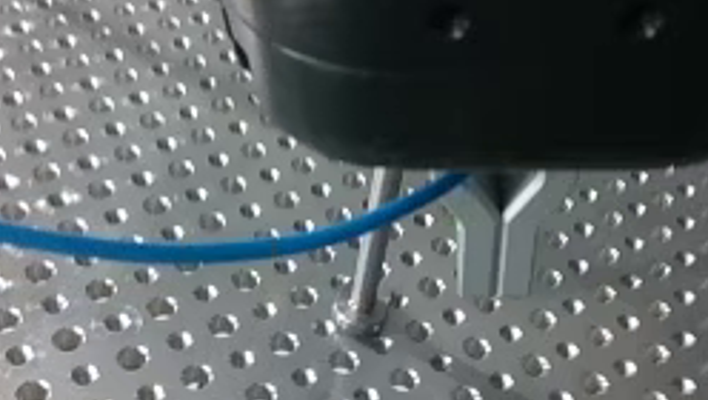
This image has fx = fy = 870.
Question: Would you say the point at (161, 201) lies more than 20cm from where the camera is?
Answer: Yes

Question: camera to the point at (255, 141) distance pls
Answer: 33.9cm or so.

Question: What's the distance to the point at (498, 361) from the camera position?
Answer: It's 27.9cm away.

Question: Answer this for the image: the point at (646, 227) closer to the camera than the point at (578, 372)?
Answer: No

